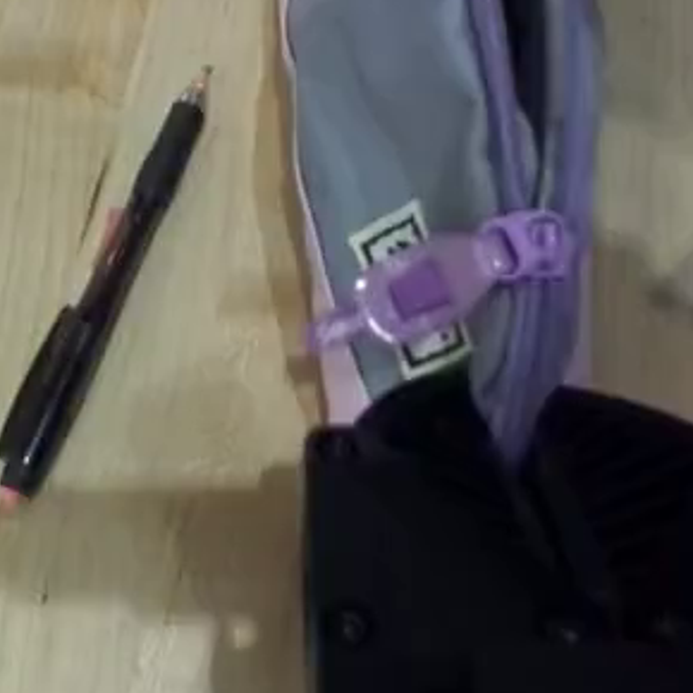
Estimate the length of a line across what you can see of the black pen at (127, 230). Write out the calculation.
Real size ~ 14.3 cm
Opposite edges: (5, 493), (200, 75)
Apparent size = sqrt((200 - 5)**2 + (493 - 75)**2) = 461 px
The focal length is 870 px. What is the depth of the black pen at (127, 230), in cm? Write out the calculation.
Distance from the camera = focal length * real size / apparent size = 870 * 14.3 / 461 = 27.0 cm
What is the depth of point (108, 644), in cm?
22.9
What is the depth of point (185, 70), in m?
0.284
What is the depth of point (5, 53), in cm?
28.2
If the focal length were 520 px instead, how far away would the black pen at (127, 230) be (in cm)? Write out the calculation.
Distance from the camera = focal length * real size / apparent size = 520 * 14.3 / 461 = 16.1 cm
